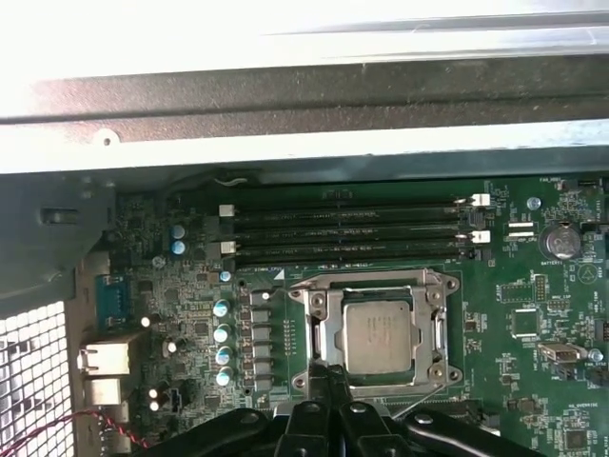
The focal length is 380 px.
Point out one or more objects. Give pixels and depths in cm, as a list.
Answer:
- silver cover (321, 333): 22.0 cm

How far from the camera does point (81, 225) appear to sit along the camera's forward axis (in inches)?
6.36

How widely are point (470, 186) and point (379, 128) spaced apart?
170 mm

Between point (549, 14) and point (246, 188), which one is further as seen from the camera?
point (246, 188)

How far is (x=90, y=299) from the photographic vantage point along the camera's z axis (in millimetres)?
208

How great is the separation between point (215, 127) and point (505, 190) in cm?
20.4

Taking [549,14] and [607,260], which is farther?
[607,260]

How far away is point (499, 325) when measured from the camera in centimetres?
22.7

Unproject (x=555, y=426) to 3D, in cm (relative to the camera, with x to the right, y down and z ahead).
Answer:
(15.4, 11.9, 22.9)

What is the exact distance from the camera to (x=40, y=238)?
0.453 feet

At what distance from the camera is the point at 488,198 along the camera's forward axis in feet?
0.679

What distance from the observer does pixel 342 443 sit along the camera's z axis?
4.14 inches

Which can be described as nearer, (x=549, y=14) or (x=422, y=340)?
(x=549, y=14)

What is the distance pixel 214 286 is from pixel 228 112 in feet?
0.539

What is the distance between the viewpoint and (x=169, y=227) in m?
0.225

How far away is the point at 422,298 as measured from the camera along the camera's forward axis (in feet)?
0.716

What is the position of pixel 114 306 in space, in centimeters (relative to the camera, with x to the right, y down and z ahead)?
(-11.1, 4.3, 21.9)

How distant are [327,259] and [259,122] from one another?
0.154 m
